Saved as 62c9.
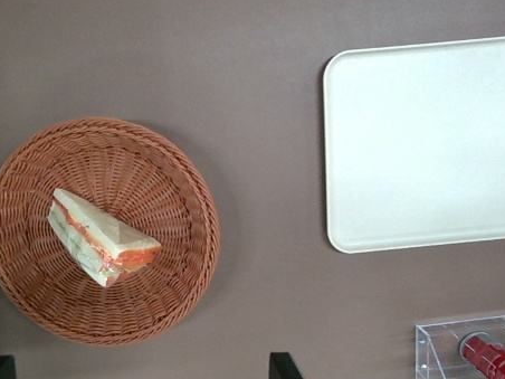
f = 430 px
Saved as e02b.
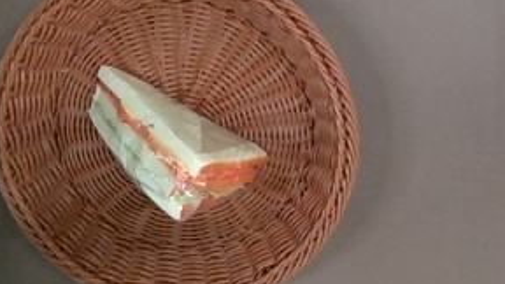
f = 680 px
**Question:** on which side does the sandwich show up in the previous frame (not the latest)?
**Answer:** left

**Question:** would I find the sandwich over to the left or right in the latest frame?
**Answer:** left

